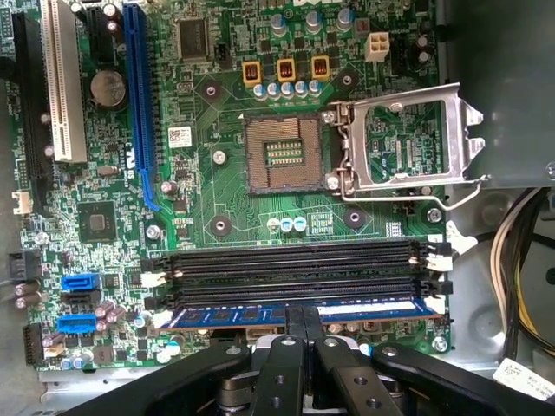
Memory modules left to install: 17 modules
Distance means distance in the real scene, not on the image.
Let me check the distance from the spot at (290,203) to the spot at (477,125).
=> I get 9.9 cm.
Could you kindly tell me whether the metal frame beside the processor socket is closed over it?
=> No, the metal frame is swung open to the side.
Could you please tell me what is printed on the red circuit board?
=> The circuit board is green, not red.
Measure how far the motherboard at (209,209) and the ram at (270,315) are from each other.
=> Estimated: 6.7 cm.
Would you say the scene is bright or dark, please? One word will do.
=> Bright
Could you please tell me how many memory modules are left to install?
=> There are 17 modules left to install.
